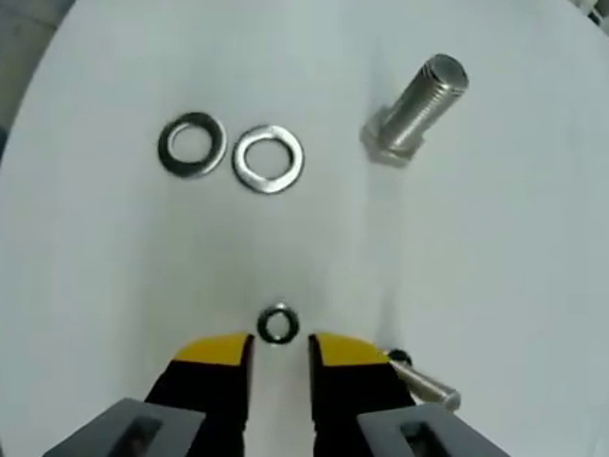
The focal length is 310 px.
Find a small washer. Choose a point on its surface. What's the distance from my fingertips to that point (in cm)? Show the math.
Where the fingertips would meet: pixel (278, 341), depth ≈ 12.5 cm
Small washer: pixel (267, 133), depth ≈ 15.1 cm
Ahead = object depth − fingertip depth = 15.1 − 12.5 = 2.6 cm
Right of the fingertips ≈ -0.5 cm
Down from the fingertips ≈ -9.6 cm
Total distance = √(ahead² + right² + down²) = √(2.6² + (-0.5)² + (-9.6)²) = 10.0 cm
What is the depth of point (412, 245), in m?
0.140
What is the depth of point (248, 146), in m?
0.149
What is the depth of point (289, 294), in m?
0.133
